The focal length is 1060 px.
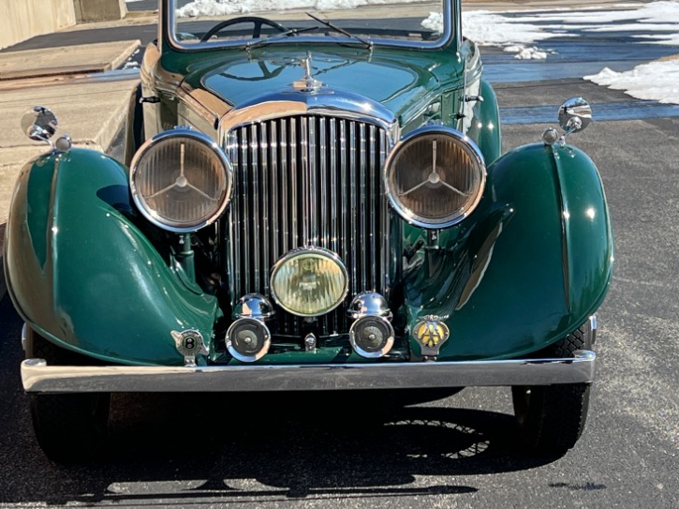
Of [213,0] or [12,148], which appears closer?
[213,0]

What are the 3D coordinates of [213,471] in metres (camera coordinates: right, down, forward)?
(-0.43, 0.74, 3.66)

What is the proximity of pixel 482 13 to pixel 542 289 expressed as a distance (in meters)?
21.4

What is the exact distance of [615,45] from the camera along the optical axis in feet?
54.8

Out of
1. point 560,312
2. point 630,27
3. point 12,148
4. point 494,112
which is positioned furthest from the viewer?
point 630,27

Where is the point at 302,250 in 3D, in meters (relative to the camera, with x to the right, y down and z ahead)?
(-0.12, -0.01, 3.50)

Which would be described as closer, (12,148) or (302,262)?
(302,262)

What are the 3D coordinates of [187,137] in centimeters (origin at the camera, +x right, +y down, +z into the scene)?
(-51, -39, 352)

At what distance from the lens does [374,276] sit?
3753 millimetres

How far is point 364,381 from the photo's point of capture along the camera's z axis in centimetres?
323

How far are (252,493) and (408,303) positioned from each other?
2.72ft

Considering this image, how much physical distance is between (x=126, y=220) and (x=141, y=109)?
2013 millimetres

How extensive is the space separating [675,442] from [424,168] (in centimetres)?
130

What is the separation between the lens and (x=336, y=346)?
140 inches

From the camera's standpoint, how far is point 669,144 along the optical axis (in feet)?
29.1

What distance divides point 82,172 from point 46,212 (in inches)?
10.2

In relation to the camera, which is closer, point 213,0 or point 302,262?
point 302,262

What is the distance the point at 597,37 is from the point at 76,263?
15.9m

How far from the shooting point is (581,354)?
10.8 ft

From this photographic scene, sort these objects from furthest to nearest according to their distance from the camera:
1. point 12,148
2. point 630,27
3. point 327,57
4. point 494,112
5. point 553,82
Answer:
point 630,27 > point 553,82 > point 12,148 > point 494,112 > point 327,57

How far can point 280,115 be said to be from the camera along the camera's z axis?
3.57 meters

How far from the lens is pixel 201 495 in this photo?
11.5 feet

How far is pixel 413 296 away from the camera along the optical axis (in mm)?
3726
